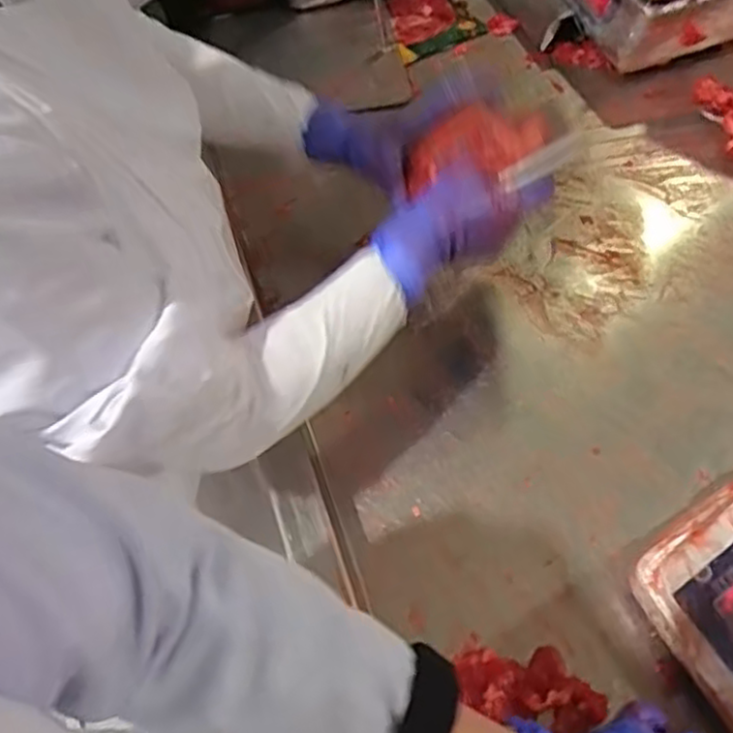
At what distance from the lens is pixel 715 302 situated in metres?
0.691

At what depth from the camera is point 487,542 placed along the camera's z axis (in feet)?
1.877

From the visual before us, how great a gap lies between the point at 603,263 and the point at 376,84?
37.5cm

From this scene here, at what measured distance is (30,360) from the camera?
1.309ft

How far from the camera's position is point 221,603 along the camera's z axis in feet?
1.141

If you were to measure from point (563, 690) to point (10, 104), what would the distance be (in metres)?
0.501

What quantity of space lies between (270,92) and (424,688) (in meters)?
0.535

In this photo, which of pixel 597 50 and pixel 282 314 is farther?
pixel 597 50

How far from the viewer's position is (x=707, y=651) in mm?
473

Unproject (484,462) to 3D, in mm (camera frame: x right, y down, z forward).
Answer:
(100, 80, 610)

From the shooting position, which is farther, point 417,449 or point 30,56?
point 417,449

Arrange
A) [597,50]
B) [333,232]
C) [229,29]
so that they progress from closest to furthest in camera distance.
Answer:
[333,232] < [597,50] < [229,29]

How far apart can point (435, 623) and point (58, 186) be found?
1.286ft

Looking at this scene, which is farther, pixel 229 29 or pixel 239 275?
pixel 229 29

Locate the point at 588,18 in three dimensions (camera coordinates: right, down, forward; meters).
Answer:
(0.282, -0.442, 0.879)

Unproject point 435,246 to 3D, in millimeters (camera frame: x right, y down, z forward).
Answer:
(53, -93, 553)

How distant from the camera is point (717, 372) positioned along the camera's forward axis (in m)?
0.648

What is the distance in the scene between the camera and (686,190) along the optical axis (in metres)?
0.758

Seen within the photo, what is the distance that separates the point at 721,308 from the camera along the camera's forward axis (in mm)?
687

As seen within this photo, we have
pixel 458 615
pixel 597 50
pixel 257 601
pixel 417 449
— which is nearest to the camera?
pixel 257 601

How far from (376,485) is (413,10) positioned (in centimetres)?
68.0

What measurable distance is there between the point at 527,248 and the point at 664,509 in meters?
0.299

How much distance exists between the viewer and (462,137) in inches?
24.08
